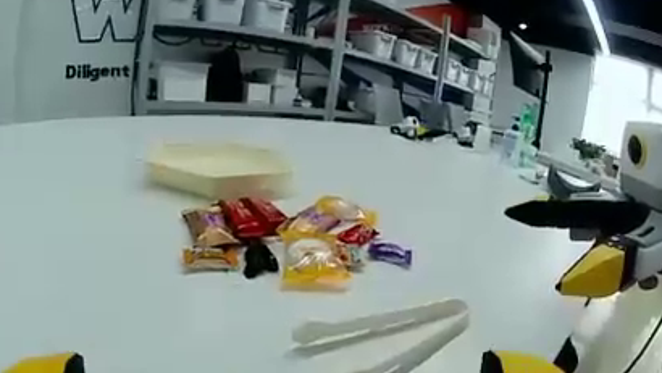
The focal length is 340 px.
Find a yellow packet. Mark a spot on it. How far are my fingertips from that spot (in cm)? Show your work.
Where the fingertips would meet: at (276, 339), depth ≈ 12.4 cm
Yellow packet: at (314, 260), depth ≈ 26.8 cm
Forward = object depth − fingertip depth = 26.8 − 12.4 = 14.4 cm
Right of the fingertips ≈ 2.7 cm
Down from the fingertips ≈ -0.9 cm
Straight-line distance = √(forward² + right² + down²) = √(14.4² + 2.7² + (-0.9)²) = 14.7 cm
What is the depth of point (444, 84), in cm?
336.1
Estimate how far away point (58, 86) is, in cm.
208.9
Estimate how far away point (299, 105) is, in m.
2.73
